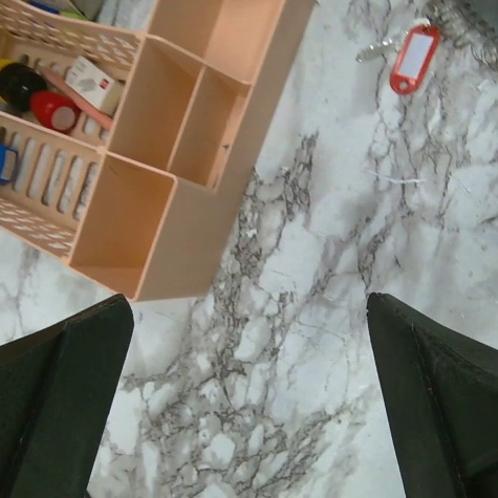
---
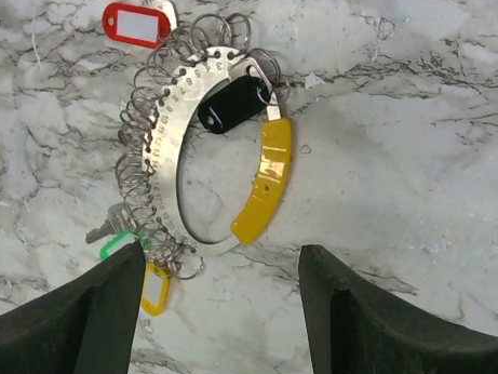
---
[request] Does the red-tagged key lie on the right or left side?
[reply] Left
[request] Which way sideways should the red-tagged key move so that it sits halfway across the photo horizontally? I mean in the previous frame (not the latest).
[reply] Left
